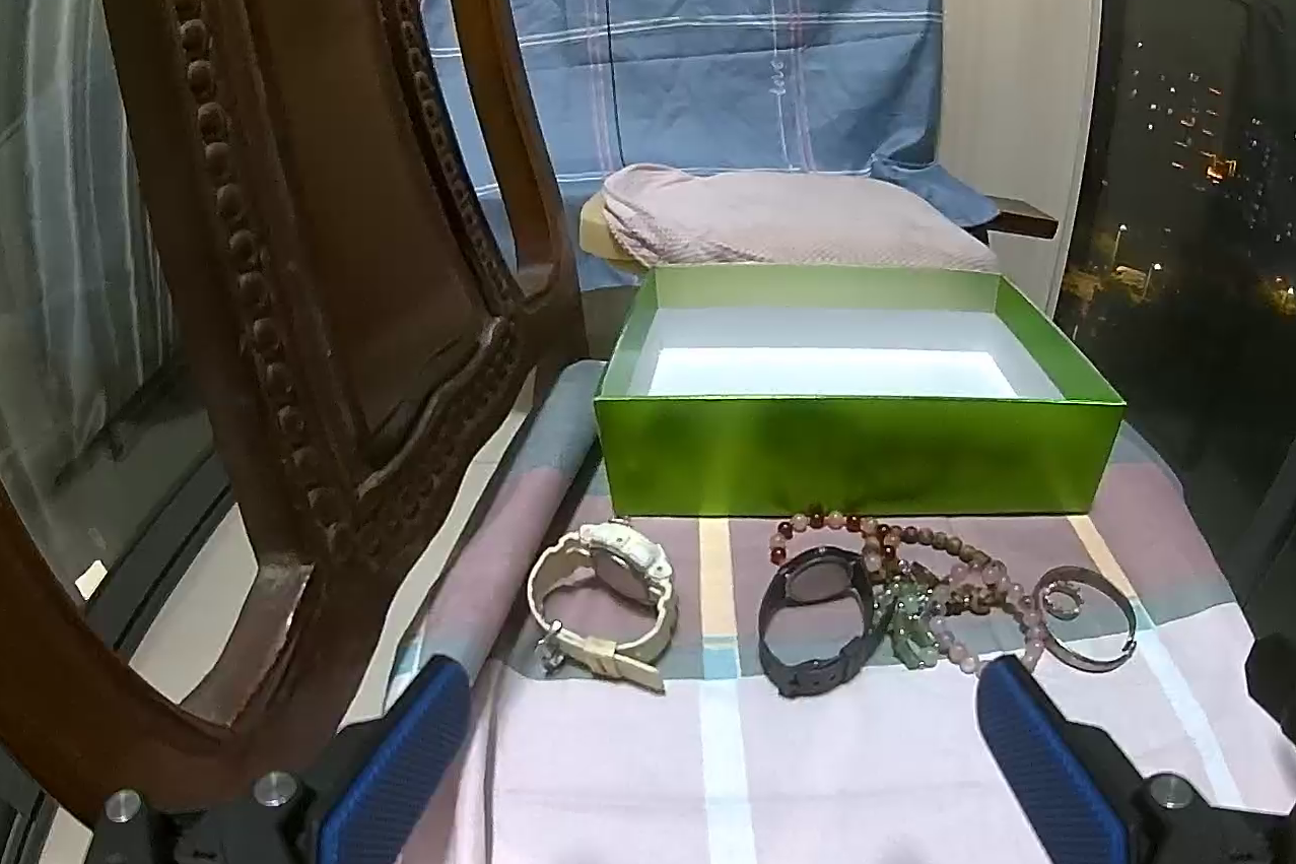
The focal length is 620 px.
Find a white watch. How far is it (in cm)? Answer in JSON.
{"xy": [632, 567], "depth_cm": 26.0}
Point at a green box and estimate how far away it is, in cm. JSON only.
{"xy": [695, 439], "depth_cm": 29.8}
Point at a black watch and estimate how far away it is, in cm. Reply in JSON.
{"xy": [824, 572], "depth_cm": 27.0}
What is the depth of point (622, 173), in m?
0.623
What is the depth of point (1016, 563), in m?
0.292
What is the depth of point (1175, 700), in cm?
21.4
